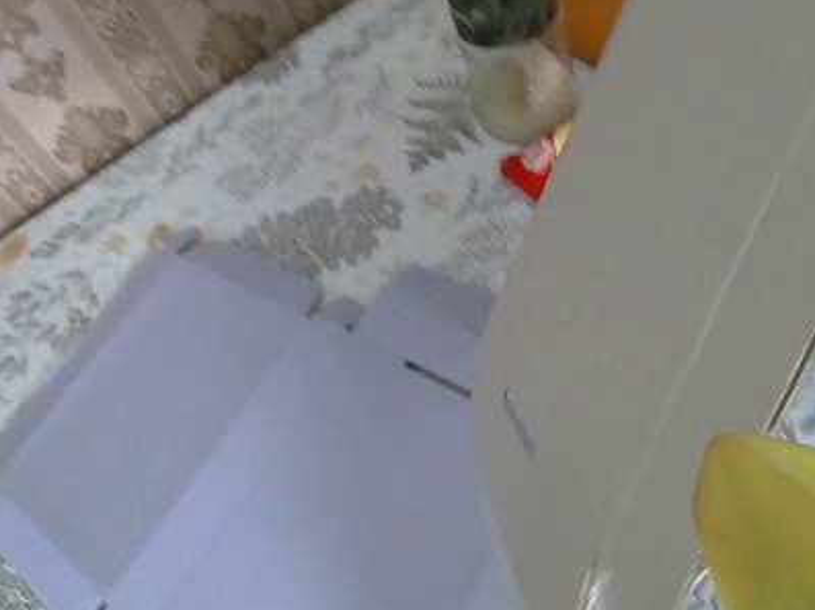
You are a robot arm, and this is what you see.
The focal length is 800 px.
Prompt: How far left/right must the TCP travel to sit in line with the paper box located at [253, 477]? Measure in cm.
Response: 2.9 cm left.

Prompt: Please say distance from gripper finger tip until the dark-capped jar located at [510, 56]. Measure in cm.
Response: Around 40.8 cm.

Prompt: Is the gripper going to be short of the paper box located at [253, 477] even after moving 20 cm in the direction it points? True or false?
Response: True.

